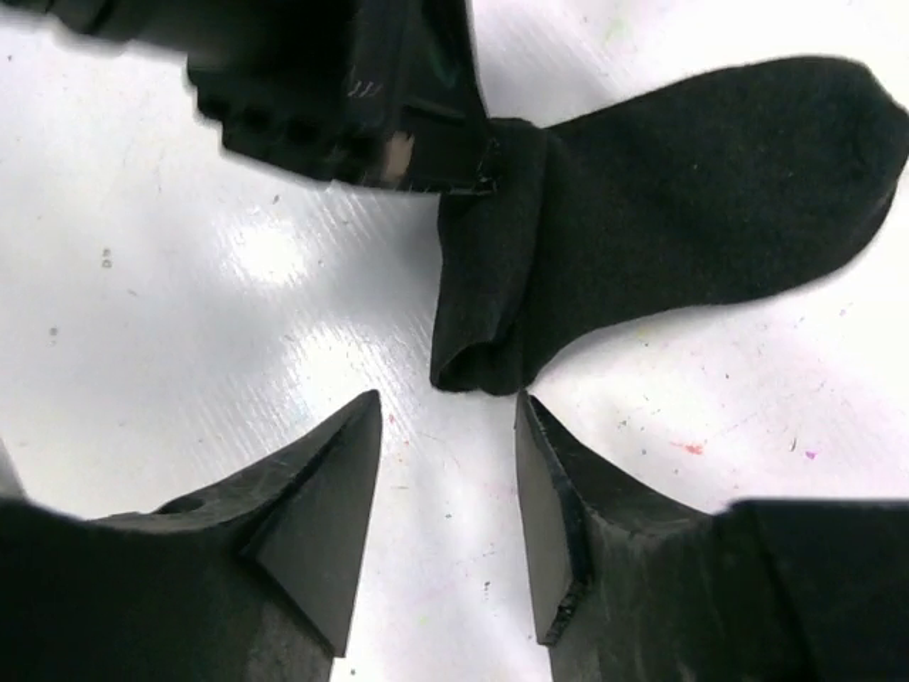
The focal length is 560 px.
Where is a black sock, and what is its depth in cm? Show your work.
Location: (730, 185)
Edges: (616, 105), (691, 305)
Apparent span = sqrt((691 - 616)^2 + (305 - 105)^2) = 214 px
Real span: about 8.5 cm
Distance = focal length * real span / apparent span = 560 * 8.5 / 214 = 22.2 cm
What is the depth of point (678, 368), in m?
0.213
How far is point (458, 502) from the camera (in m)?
0.219
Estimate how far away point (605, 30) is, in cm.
23.1
